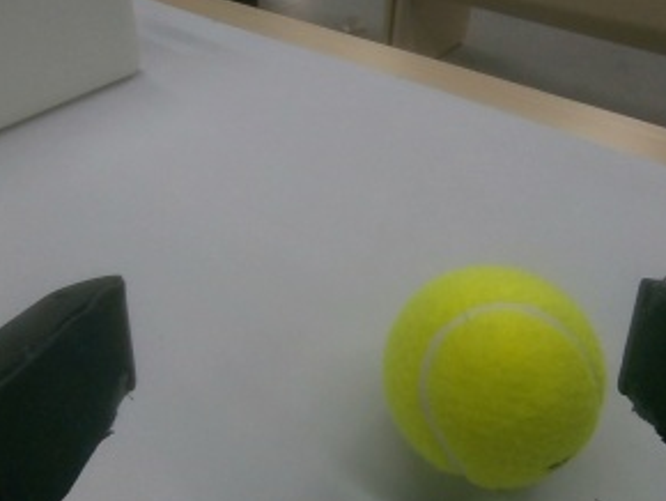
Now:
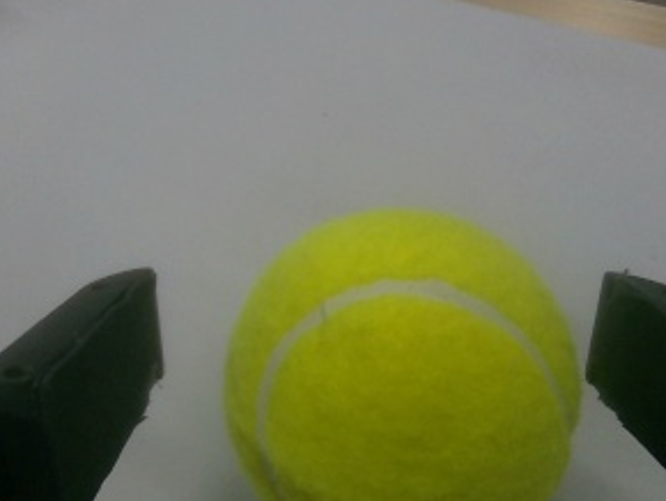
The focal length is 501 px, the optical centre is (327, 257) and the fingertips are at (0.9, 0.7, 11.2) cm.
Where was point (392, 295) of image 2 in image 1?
[505, 309]
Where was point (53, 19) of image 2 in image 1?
[196, 101]
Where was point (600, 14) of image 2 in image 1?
[628, 134]
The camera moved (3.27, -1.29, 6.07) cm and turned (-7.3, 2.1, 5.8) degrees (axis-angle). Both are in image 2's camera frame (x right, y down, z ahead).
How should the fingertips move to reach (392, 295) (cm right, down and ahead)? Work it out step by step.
Match in image 1: (505, 309)
Lens distortion: small
Corrected for the turn = (505, 309) rotated by (7.3, -2.1, -5.8) degrees = (485, 228)
Shift in x = 485 - 392 = 93 px
Pixels from centre = 485 - 327 = 158 px
Depth = (focal length * move right - pixels from centre * move ahead) / shift = (501 * 3.27 - 158 * 6.07) / 93 = (1638.27 - 959.06) / 93 = 679.21 / 93 = 7.3 cm
Right of the camera = (x - centre x) * depth / focal length = (392 - 327) * 7.3 / 501 = 0.9 cm
Down from the camera = (y - centre y) * depth / focal length = (295 - 257) * 7.3 / 501 = 0.6 cm
Offset = (right, down, depth) - fingertips = (0.9, 0.6, 7.3) - (0.9, 0.7, 11.2) = (0.0, -0.1, -3.9) cm
Is that point where the fingertips would close? maybe
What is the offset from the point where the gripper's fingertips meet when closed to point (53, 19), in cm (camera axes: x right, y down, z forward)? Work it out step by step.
Match in image 1: (196, 101)
Lens distortion: small
Corrected for the turn = (196, 101) rotated by (7.3, -2.1, -5.8) degrees = (150, 42)
Shift in x = 150 - 53 = 97 px
Pixels from centre = 150 - 327 = -177 px
Depth = (focal length * move right - pixels from centre * move ahead) / shift = (501 * 3.27 - (-177) * 6.07) / 97 = (1638.27 - (-1074.39)) / 97 = 2712.66 / 97 = 28.0 cm
Right of the camera: about -15.5 cm
Down from the camera: about -13.4 cm
Offset = (right, down, depth) - fingertips = (-15.5, -13.4, 28.0) - (0.9, 0.7, 11.2) = (-16.4, -14.1, 16.8) cm
Is that point where the fingertips would close? no
